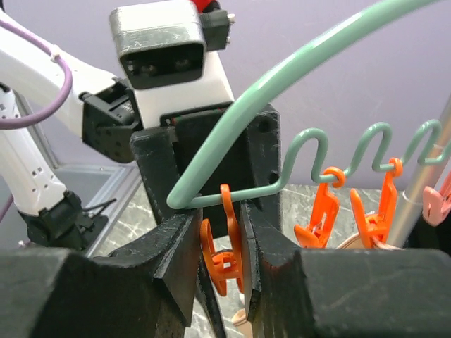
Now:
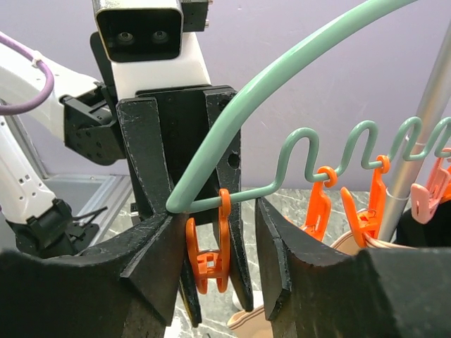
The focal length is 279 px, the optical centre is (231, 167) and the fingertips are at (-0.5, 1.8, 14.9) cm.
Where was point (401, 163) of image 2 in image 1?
[421, 166]
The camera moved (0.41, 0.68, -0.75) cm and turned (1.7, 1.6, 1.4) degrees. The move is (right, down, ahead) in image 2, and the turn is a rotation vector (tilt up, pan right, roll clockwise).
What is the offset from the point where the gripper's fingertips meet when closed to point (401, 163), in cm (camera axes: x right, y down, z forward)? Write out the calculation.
In image 1: (421, 166)
Lens distortion: small
Corrected for the turn = (421, 166) rotated by (-1.7, -1.6, -1.4) degrees = (410, 170)
Disparity in x = 410 - 401 = 9 px, too small to triangulate
Depth ≈ 28.0 cm
Right of the camera ≈ 17.3 cm
Down from the camera ≈ -0.5 cm
Offset = (right, down, depth) - fingertips = (17.3, -0.5, 28.0) - (-0.5, 1.8, 14.9) = (17.8, -2.3, 13.1) cm
Between the fingers? no
